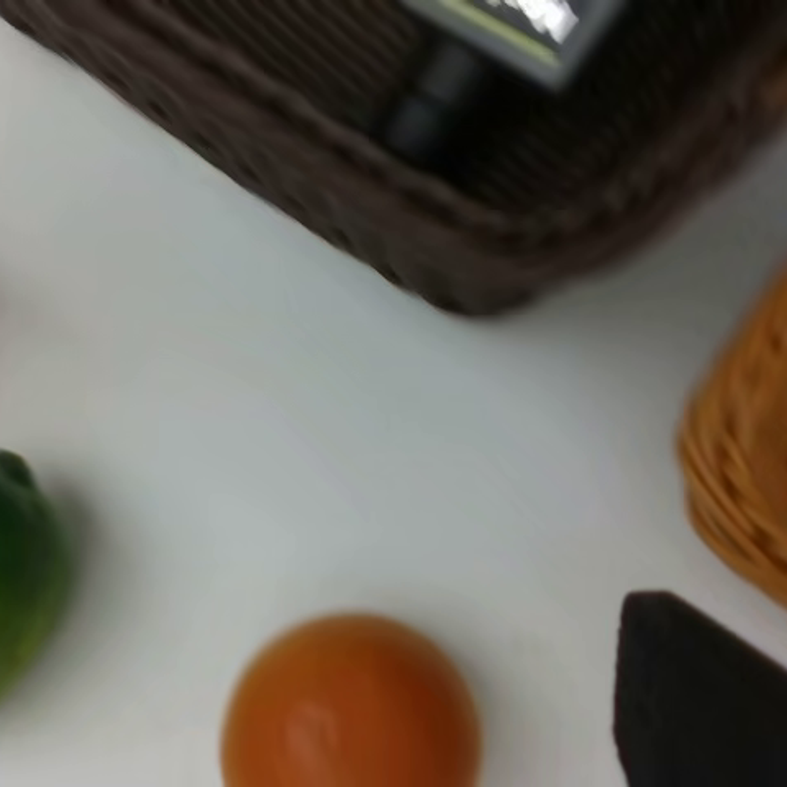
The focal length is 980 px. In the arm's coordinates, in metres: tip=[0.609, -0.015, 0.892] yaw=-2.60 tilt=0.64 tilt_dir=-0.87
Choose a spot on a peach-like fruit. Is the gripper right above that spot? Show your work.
Peach-like fruit: at (351, 704)
Where the gripper would land: (347, 645)
Error right in the picture ≈ 0.001 m
Error up in the picture ≈ -0.014 m
Picture right, in the arm's axes = (cos(yaw), sin(yaw)) = (cos(-2.60), sin(-2.60)) = (-0.857, -0.516)
Picture up, in the arm's axes = (-sin(yaw), cos(yaw)) = (0.516, -0.857)
Move = error right × picture right + error up × picture up = 0.001 × (-0.857, -0.516) + (-0.014) × (0.516, -0.857) = (-0.008, 0.011) m
Target = tip + move = (0.609, -0.015) + (-0.008, 0.011) = (0.601, -0.004) m
Length of the move = √((-0.008)² + 0.011²) = 0.014 m
Lined up (within 0.02 m)? 0.014 < 0.02, so yes
